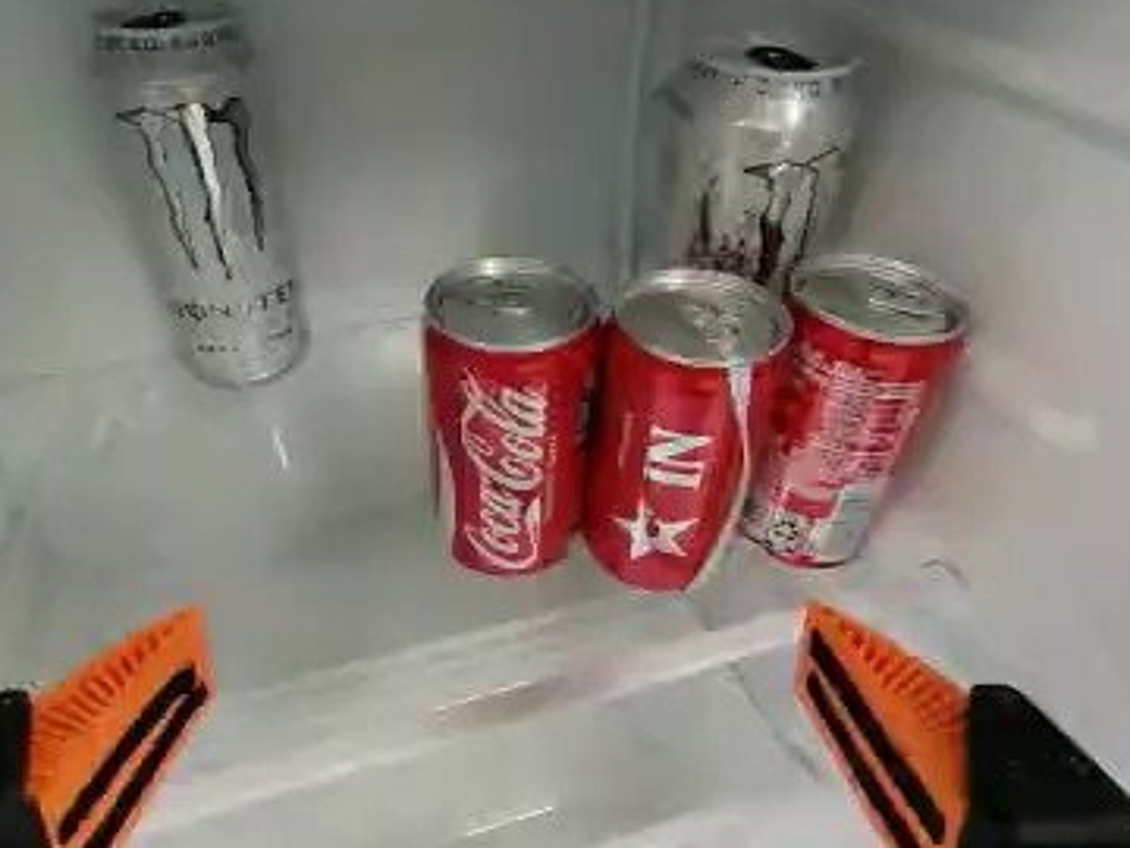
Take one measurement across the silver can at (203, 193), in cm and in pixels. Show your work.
True size ≈ 5.3 cm
Edges: (137, 207), (263, 181)
Size in pixels = √((263 − 137)² + (207 − 181)²) = 129 px
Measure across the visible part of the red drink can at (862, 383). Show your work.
True size ≈ 10.9 cm
Edges: (827, 564), (887, 259)
Size in pixels = √((887 − 827)² + (564 − 259)²) = 311 px
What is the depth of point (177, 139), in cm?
29.1
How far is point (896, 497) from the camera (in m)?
0.290
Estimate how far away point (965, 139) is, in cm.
23.8
